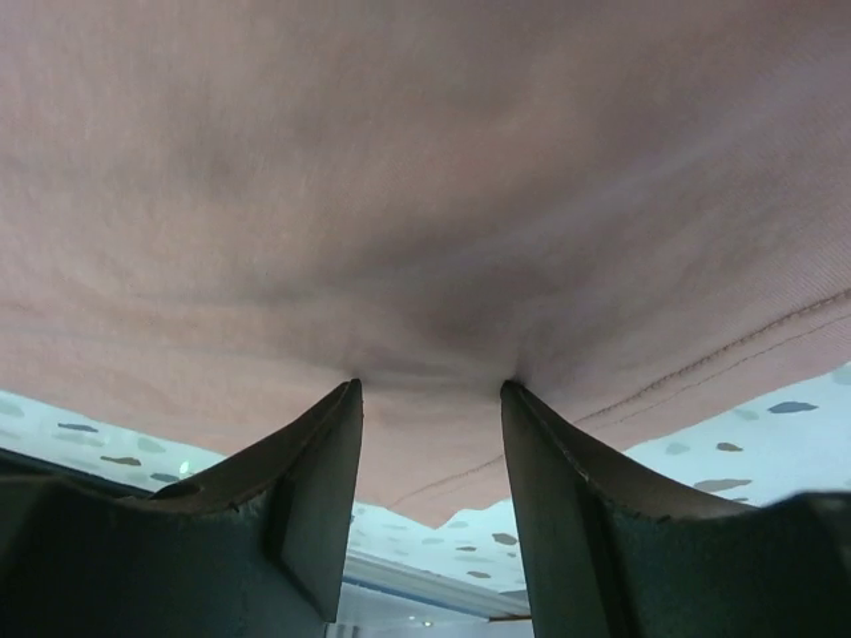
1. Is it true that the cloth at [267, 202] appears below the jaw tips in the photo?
No.
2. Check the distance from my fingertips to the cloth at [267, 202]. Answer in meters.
The fingertips are 0.070 meters from the cloth at [267, 202].
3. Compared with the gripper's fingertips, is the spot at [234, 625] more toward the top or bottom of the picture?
The spot at [234, 625] is nearer the bottom of the picture than the gripper's fingertips.
